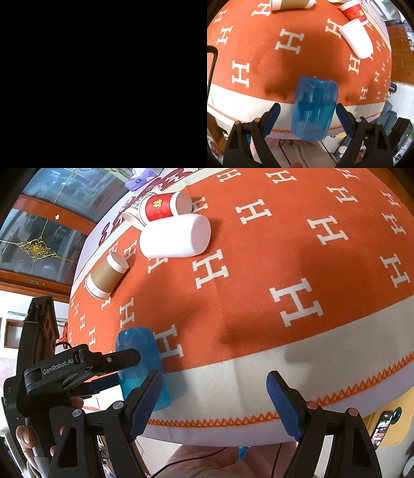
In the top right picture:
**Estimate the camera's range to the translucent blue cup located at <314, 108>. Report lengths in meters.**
approx. 0.107 meters

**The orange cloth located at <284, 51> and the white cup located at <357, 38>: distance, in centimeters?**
approx. 15.7 centimeters

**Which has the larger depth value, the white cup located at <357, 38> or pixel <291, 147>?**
pixel <291, 147>

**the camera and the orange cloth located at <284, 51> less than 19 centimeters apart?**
yes

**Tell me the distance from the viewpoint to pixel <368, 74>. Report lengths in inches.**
approx. 8.9 inches

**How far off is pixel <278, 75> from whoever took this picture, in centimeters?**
approx. 14.1 centimeters

